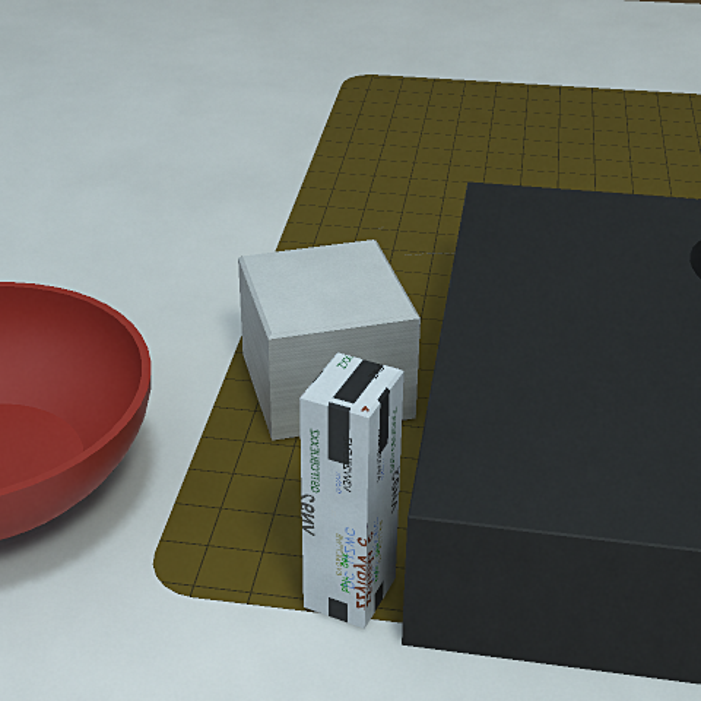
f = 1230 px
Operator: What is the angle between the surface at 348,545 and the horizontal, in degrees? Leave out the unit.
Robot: 90
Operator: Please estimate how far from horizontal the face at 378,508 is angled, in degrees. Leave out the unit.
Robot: 90
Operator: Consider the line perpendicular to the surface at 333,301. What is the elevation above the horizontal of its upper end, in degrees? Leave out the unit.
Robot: 90
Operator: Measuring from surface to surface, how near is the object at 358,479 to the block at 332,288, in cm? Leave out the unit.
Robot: 6
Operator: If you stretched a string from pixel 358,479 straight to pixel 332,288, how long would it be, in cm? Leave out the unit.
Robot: 11
